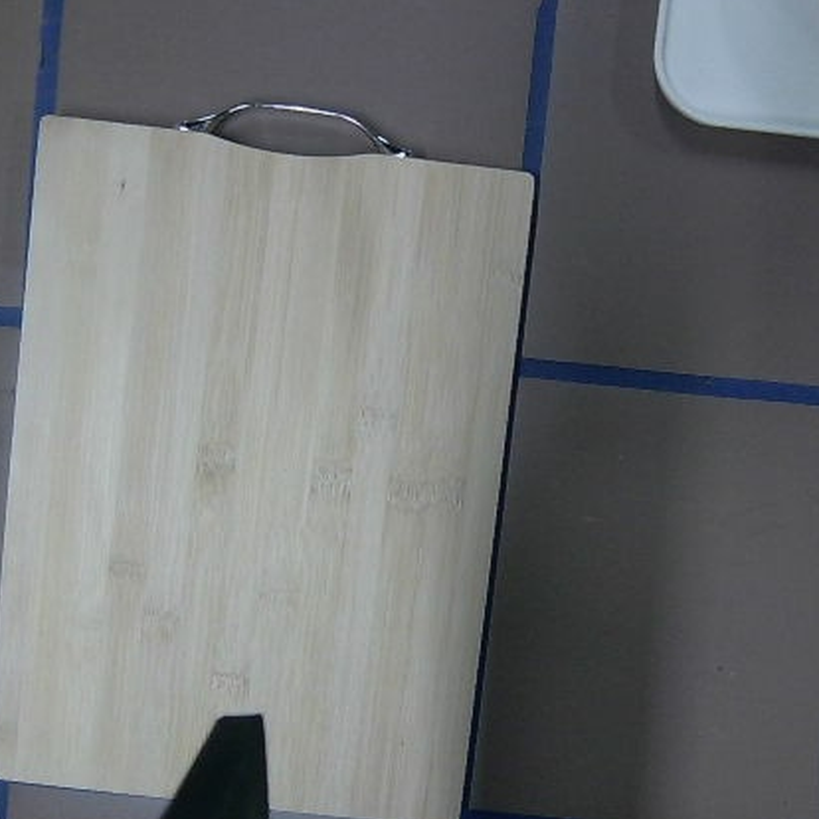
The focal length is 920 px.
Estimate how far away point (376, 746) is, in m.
0.468
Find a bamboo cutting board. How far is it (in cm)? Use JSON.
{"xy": [266, 374], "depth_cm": 45.2}
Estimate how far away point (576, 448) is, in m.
0.470
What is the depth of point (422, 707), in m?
0.467
